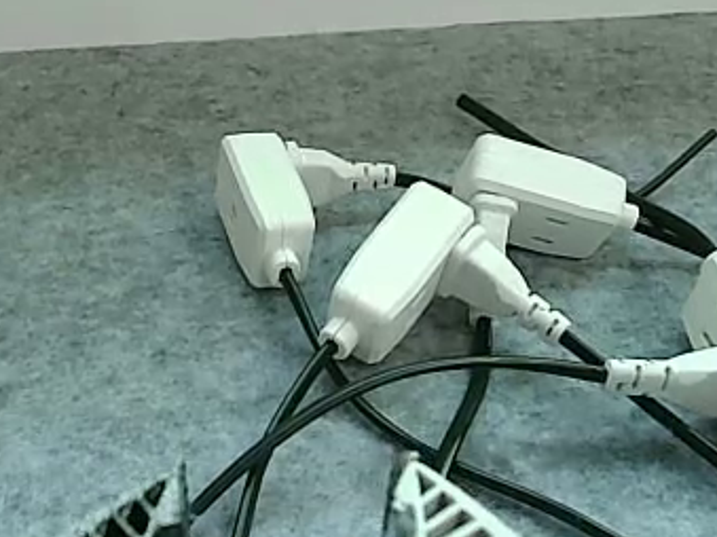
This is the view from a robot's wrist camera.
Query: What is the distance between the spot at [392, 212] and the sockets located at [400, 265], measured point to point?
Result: Around 0.9 in.
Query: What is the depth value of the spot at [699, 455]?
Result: Its depth is about 10.6 in.
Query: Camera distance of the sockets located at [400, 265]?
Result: Roughly 11.2 in from the viewpoint.
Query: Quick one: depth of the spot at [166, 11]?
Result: The depth is 18.0 in.
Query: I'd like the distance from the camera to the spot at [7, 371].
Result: About 11.5 in.
